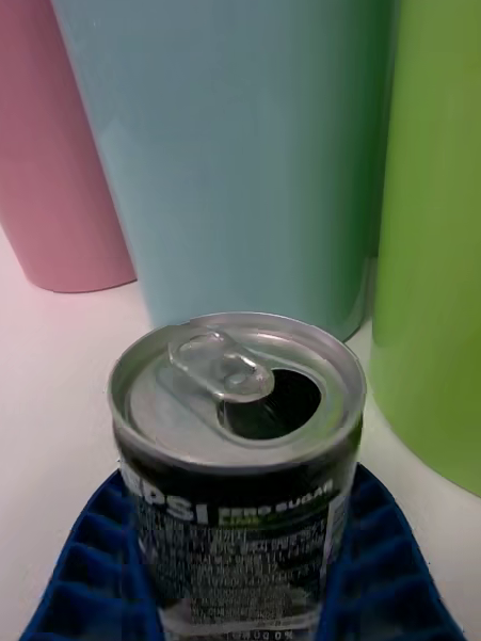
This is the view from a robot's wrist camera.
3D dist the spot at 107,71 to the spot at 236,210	7.5 centimetres
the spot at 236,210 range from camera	18.8 centimetres
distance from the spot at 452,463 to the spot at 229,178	15.0 centimetres
